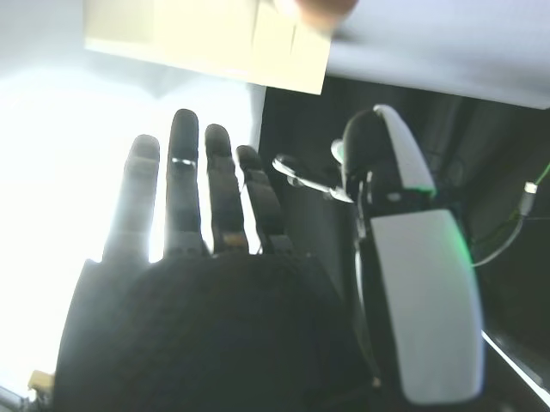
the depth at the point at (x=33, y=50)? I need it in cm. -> about 32.2 cm
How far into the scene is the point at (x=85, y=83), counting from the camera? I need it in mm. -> about 386 mm
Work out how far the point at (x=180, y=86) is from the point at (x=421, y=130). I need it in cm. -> about 68.5 cm
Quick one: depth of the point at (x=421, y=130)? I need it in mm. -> about 809 mm
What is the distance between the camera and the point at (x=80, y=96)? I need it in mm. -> about 387 mm
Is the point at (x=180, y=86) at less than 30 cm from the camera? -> no
